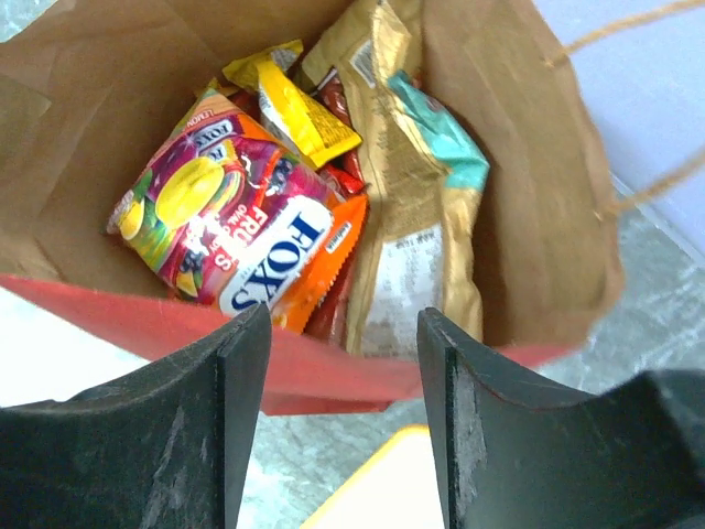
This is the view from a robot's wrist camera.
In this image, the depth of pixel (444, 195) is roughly 24 cm.
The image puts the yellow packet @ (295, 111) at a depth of 30 cm.
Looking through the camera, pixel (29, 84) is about 21 cm away.
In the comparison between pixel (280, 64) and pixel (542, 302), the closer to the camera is pixel (542, 302).
